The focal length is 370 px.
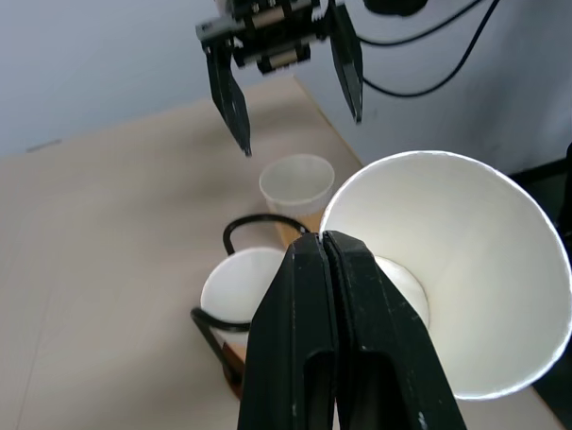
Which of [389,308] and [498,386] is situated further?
[498,386]

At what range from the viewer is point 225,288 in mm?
268

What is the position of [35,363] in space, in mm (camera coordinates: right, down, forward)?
(-246, 146, 358)

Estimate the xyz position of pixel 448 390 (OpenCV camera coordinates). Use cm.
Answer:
(2.5, 2.7, 5.6)

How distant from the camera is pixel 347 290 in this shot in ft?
0.223

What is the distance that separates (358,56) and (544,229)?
0.539 feet

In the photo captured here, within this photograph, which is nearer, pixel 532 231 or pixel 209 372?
pixel 532 231

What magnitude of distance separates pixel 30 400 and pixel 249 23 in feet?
1.215

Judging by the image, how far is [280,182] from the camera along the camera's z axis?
15.02 inches

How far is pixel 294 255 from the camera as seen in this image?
0.076 meters

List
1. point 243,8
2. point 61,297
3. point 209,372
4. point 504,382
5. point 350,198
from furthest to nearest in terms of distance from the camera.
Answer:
point 61,297, point 209,372, point 243,8, point 350,198, point 504,382

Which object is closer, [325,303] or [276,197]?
[325,303]

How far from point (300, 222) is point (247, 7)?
0.188 meters

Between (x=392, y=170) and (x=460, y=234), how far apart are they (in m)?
0.039

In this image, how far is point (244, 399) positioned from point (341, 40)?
0.746 ft

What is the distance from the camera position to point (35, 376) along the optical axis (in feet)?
1.139

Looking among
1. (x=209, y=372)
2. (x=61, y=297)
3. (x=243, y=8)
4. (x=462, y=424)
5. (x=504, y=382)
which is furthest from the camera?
(x=61, y=297)

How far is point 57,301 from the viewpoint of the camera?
407 millimetres

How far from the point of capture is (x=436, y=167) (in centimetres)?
12.3

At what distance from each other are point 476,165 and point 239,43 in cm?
18.0

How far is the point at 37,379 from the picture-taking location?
34.5 centimetres

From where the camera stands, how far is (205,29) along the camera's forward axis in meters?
0.223

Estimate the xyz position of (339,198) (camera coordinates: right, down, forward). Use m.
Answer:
(0.018, -0.005, 0.124)
